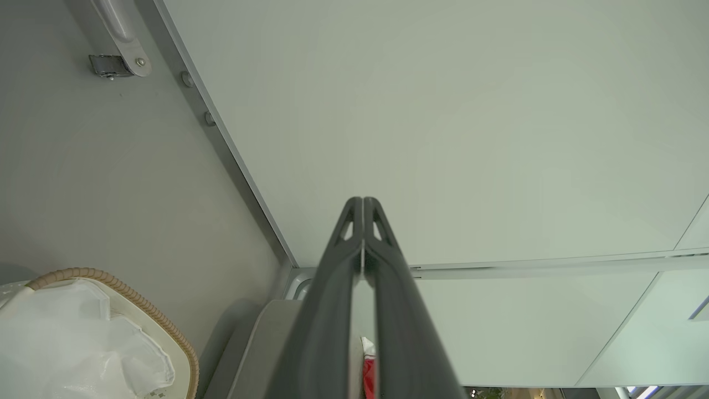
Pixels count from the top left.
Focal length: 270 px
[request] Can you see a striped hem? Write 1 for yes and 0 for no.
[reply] 0
